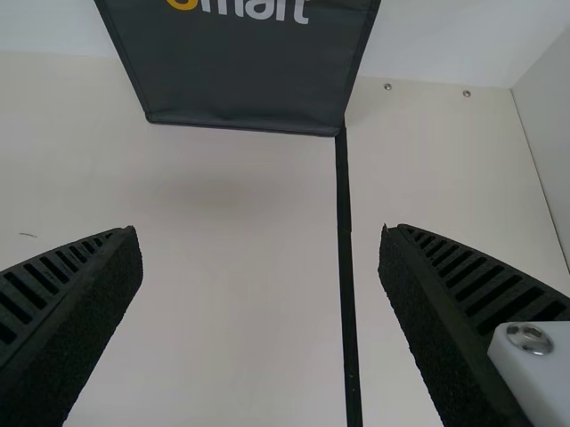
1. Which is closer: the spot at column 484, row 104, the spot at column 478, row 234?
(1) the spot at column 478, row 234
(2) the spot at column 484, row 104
(1)
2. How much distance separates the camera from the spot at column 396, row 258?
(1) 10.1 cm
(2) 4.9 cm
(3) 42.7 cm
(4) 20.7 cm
(1)
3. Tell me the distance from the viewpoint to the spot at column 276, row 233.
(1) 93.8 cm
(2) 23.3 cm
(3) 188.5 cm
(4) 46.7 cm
(4)
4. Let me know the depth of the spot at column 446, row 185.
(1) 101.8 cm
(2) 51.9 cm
(2)
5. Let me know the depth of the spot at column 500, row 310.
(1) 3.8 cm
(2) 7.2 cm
(2)
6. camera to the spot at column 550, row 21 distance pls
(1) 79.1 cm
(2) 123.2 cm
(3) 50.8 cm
(3)
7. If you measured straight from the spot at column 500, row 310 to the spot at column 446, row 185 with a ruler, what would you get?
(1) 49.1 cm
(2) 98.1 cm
(1)
